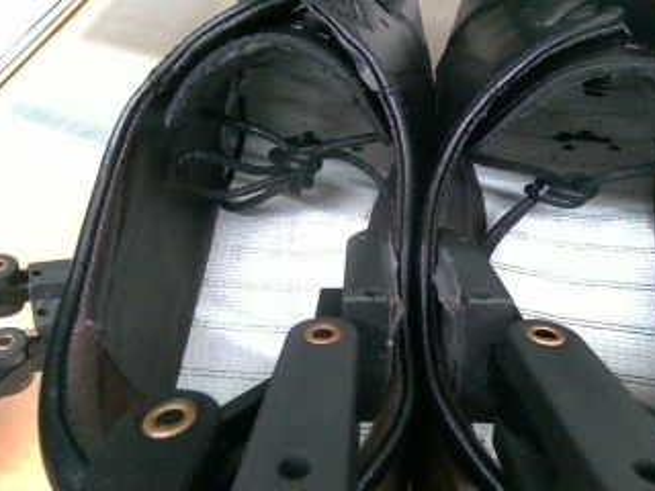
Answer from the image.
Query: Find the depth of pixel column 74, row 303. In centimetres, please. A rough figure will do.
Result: ~11 centimetres.
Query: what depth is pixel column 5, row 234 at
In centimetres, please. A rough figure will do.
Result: ~26 centimetres.
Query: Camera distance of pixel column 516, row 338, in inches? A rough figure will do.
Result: ~3 inches.
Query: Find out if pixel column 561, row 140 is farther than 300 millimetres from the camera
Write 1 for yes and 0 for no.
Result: 0
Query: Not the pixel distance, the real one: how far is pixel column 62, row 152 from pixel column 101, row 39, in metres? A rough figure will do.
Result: ~0.09 metres.
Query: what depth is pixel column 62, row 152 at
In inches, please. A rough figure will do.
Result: ~11 inches.
